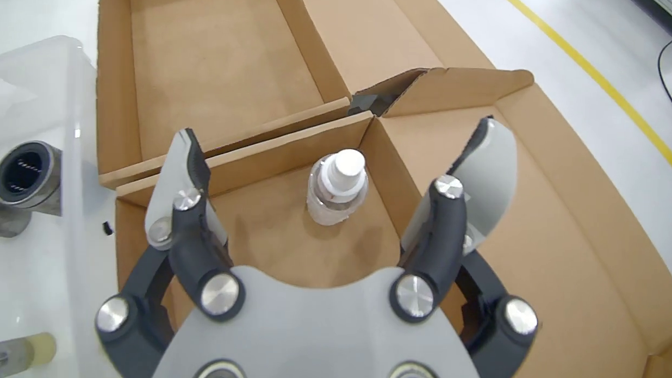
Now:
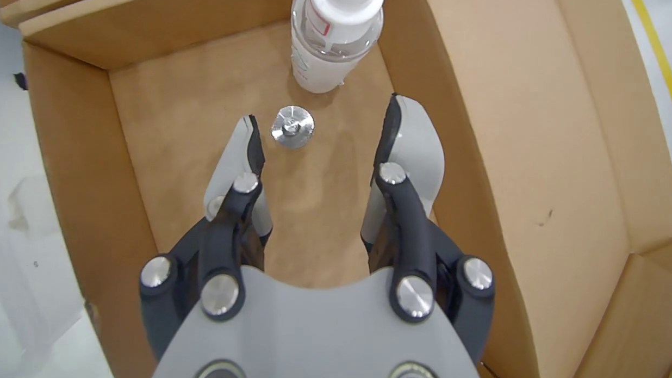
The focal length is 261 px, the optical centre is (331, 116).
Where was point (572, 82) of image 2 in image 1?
[542, 198]
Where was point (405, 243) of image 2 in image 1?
on the gripper
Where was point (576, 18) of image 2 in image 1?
[532, 141]
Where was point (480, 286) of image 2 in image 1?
on the gripper
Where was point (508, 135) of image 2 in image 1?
[483, 257]
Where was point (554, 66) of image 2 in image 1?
[519, 187]
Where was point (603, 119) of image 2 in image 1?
[583, 226]
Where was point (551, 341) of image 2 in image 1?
out of view
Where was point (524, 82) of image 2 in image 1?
hidden
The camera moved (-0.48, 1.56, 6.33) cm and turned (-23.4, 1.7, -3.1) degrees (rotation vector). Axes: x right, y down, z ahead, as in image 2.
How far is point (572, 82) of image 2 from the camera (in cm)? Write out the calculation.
Match in image 1: (542, 198)
Lens distortion: too large to triangulate
Depth by eye: about 22.3 cm
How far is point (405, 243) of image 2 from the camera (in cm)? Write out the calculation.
Match in image 1: it moves with the camera, so can't triangulate
Depth by eye: about 6.8 cm
